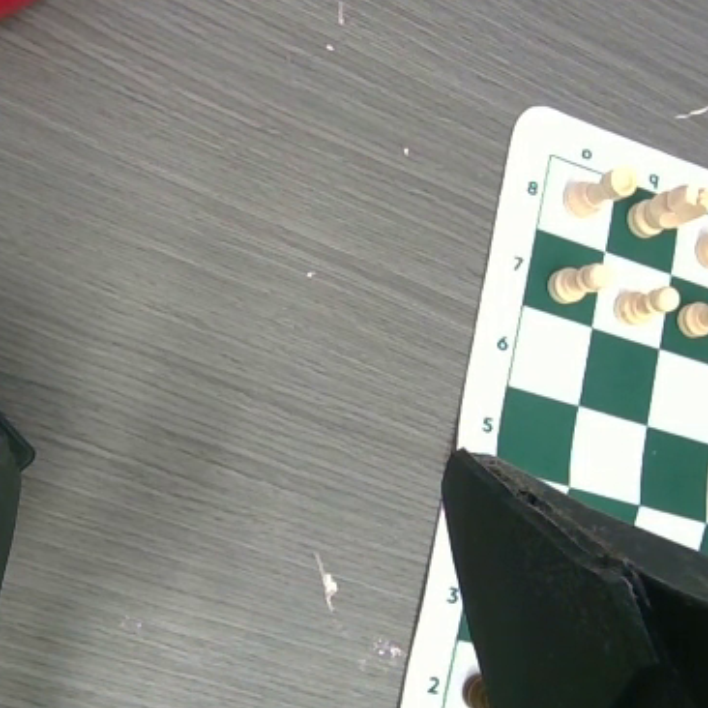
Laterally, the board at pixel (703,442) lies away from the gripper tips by 8in right.
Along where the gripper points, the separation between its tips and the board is 5in.
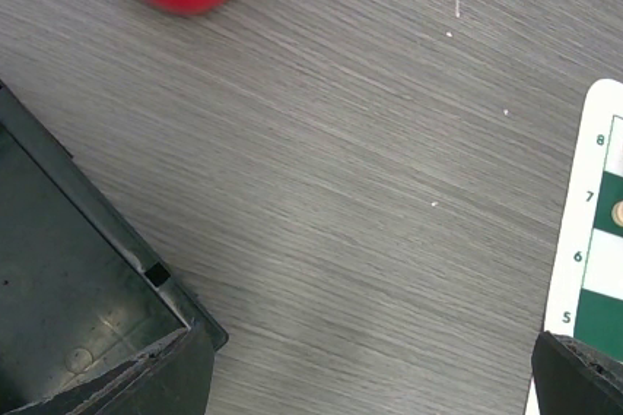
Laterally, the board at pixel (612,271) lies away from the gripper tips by 5in right.
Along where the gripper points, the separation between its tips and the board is 5in.
